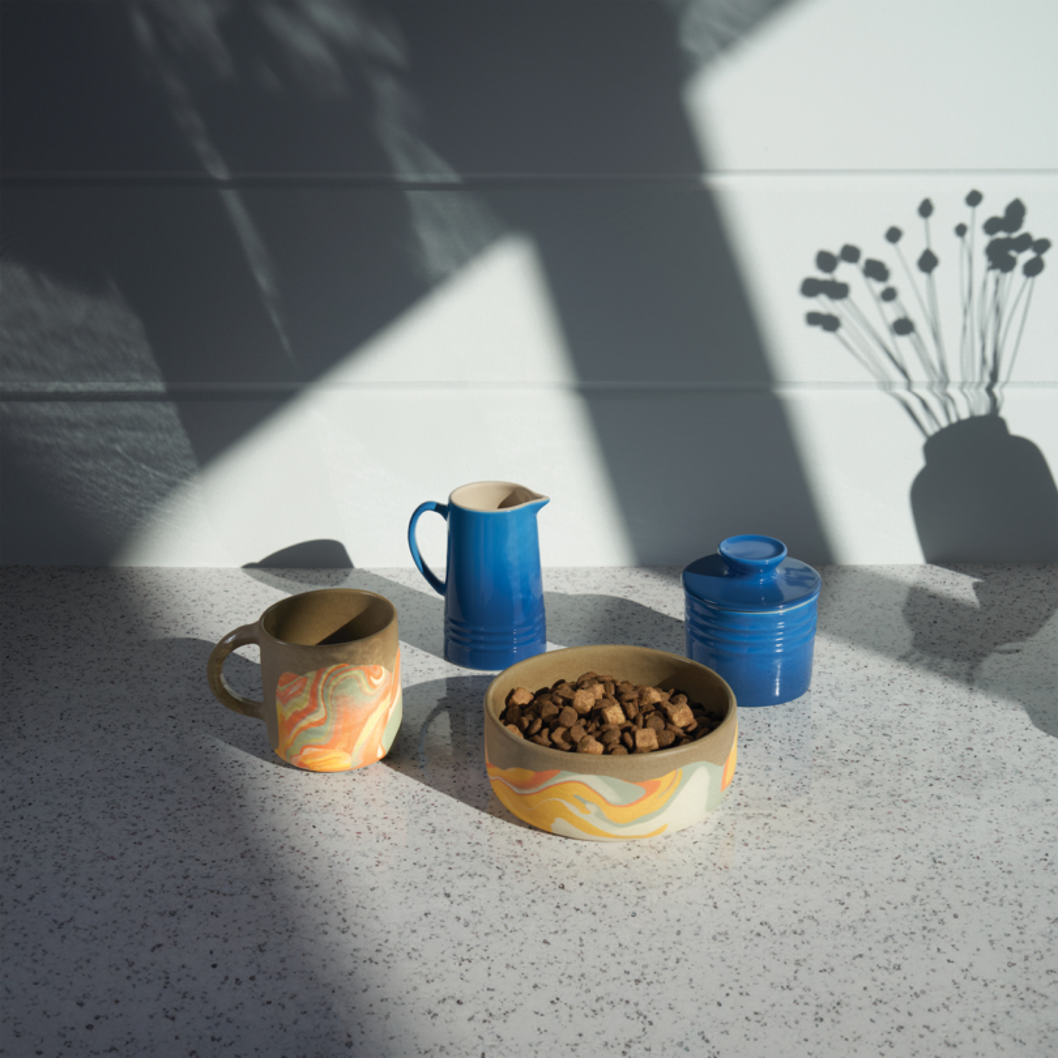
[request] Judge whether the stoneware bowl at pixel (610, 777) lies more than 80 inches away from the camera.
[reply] no
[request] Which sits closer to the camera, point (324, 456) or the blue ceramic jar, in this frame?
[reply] blue ceramic jar
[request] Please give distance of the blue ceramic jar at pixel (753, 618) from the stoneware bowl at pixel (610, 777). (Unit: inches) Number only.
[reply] 7.6
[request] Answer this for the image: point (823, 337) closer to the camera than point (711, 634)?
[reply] no
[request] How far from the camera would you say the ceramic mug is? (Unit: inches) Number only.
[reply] 39.3
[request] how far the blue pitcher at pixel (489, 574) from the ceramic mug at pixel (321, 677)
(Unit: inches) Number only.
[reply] 7.1
